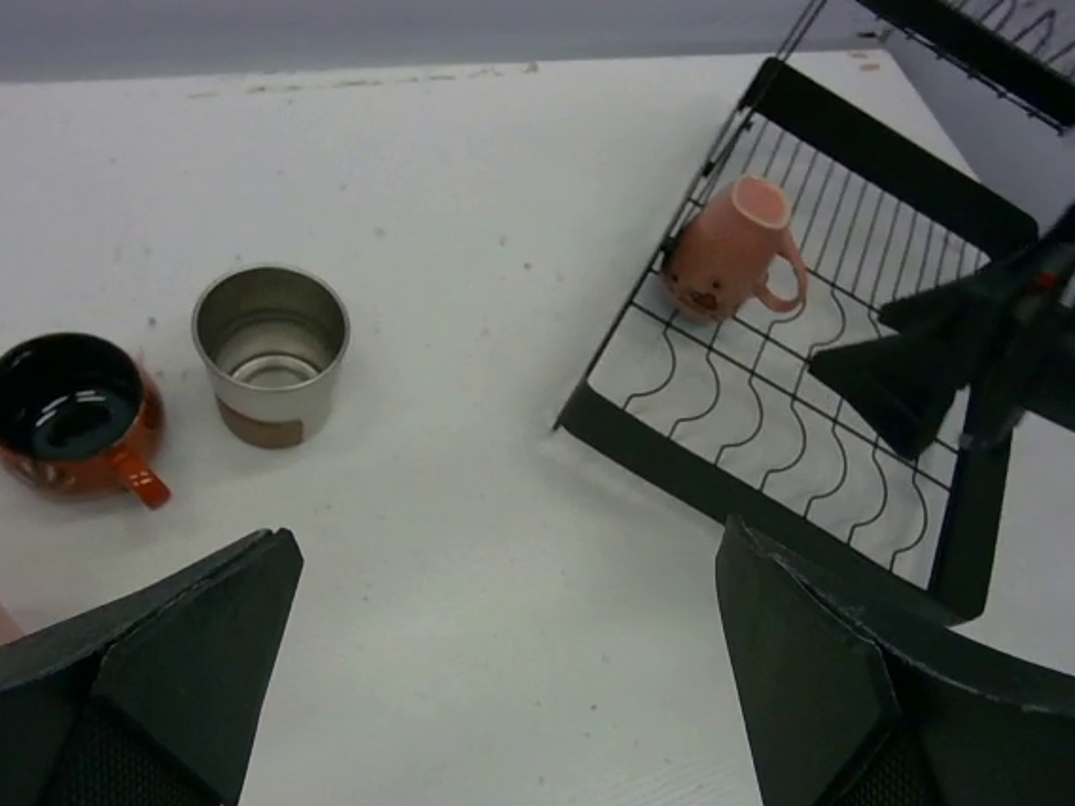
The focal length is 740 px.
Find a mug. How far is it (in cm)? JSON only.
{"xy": [69, 407], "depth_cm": 39.4}
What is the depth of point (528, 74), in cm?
63.2
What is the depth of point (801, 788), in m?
0.10
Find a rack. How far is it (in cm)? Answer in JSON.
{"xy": [712, 411], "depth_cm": 51.9}
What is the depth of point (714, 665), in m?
0.46
